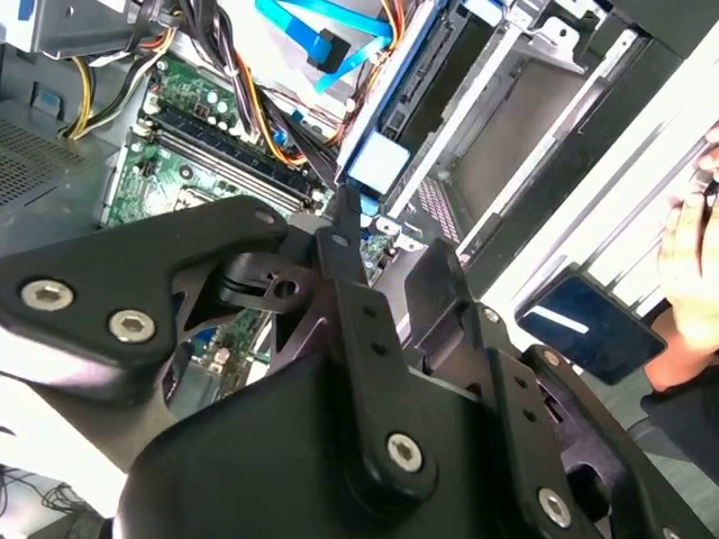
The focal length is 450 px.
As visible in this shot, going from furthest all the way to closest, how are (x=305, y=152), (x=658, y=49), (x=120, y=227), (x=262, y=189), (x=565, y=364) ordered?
(x=262, y=189), (x=305, y=152), (x=658, y=49), (x=565, y=364), (x=120, y=227)

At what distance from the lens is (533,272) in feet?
1.45

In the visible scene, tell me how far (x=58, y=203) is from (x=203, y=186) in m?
0.11

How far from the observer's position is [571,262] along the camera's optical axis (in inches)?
17.10

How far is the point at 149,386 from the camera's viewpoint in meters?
0.07

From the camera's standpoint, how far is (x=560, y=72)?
0.27 m

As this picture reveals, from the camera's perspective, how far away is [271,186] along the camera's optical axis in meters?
0.37

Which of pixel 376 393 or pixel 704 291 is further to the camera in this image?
pixel 704 291

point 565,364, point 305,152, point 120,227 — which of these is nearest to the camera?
point 120,227

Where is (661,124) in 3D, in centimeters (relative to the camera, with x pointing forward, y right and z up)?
(36.7, 25.3, 11.8)

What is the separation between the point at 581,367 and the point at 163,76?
49.8 centimetres

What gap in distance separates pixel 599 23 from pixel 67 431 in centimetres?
22.5

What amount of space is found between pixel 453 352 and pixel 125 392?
0.08 meters

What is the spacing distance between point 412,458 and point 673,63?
0.20 metres

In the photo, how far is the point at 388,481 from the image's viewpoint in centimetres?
6.1

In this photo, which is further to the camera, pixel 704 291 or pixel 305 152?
pixel 704 291

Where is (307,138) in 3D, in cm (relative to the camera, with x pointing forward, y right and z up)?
(30.4, -3.5, 8.7)

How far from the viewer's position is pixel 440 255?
0.482ft

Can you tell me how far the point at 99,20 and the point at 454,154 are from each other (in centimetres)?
26.5

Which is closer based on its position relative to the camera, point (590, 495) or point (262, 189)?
point (590, 495)

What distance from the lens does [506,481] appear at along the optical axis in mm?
74

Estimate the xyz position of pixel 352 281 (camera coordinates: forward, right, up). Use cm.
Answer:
(10.6, -0.1, -0.4)

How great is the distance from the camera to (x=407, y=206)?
0.903ft
